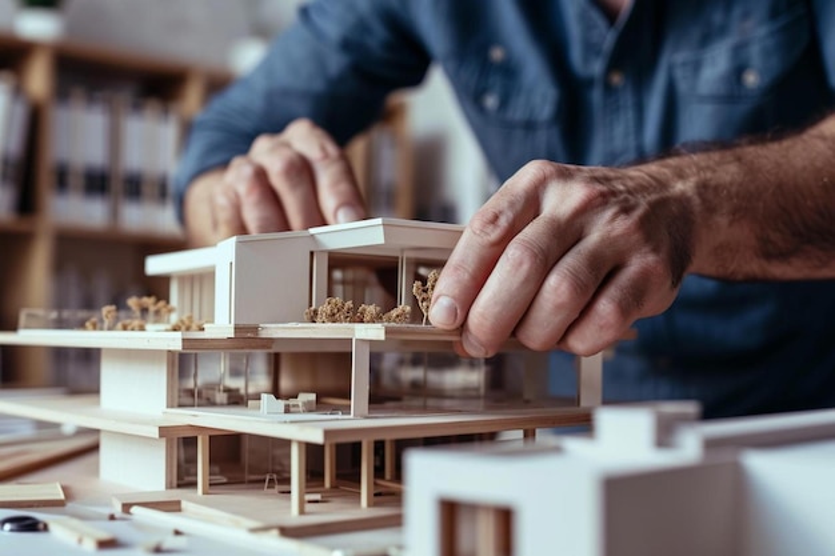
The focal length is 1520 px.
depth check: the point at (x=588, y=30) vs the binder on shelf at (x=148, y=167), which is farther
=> The binder on shelf at (x=148, y=167)
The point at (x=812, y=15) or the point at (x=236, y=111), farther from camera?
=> The point at (x=236, y=111)
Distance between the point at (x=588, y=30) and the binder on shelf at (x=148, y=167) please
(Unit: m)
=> 1.60 m
